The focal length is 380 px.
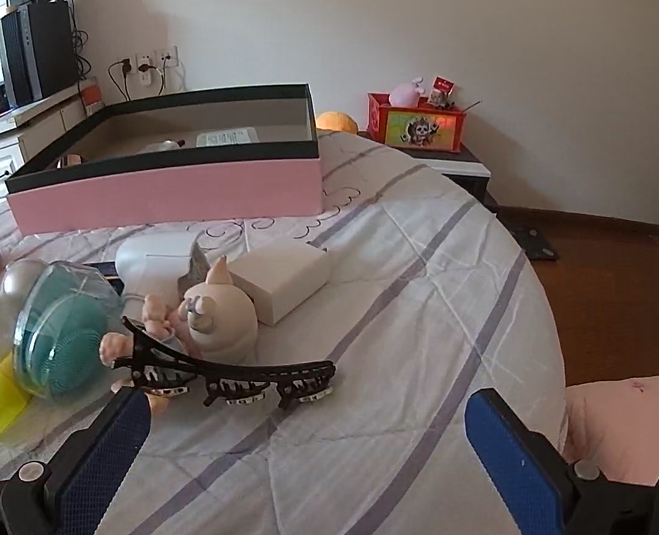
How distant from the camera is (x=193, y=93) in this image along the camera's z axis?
42.7 cm

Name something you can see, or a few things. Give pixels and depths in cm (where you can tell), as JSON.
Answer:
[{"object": "pink box", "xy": [166, 188], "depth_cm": 26.1}, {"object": "pig figurine", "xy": [221, 315], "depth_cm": 15.7}, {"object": "black hair clip", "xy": [232, 370], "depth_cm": 14.5}, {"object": "white rectangular box", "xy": [285, 279], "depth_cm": 19.2}, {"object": "teal-disc case", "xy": [65, 334], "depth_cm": 14.0}, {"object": "labelled clear container", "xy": [226, 136]}]

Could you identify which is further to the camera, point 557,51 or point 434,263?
point 557,51

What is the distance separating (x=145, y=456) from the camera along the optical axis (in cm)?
12.9

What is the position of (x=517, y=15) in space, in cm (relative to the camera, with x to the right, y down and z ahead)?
(79.8, -105.3, 116.6)

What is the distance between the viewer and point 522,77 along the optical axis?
1332 millimetres

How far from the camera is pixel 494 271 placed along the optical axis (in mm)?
235

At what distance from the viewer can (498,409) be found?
9.0 centimetres

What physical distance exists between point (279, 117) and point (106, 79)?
1239 millimetres

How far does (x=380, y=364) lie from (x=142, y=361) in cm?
10.7

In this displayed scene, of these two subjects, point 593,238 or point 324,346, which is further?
point 593,238

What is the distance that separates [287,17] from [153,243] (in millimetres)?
1345

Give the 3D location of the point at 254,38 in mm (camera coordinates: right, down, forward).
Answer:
(-265, -859, 1203)

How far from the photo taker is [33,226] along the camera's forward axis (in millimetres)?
263

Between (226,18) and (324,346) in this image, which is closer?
(324,346)

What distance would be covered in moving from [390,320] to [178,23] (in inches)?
57.22

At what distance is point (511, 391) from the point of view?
0.525 feet

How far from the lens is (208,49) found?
3.951 feet
